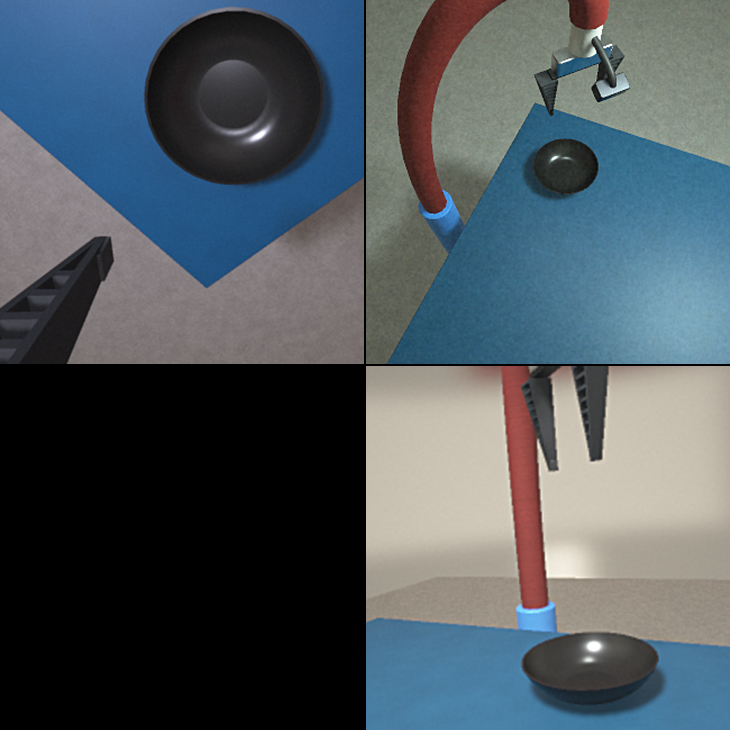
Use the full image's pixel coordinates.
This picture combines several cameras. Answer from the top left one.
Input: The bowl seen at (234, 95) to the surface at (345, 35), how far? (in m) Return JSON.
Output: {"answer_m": 0.133}
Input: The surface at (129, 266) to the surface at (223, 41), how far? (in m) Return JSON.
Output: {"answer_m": 1.397}
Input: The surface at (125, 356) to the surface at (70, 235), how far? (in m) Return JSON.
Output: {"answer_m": 0.713}
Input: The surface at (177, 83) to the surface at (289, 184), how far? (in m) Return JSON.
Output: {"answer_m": 0.184}
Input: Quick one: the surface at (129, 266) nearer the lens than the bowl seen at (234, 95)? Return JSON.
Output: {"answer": false}
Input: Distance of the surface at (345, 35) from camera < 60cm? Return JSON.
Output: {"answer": true}
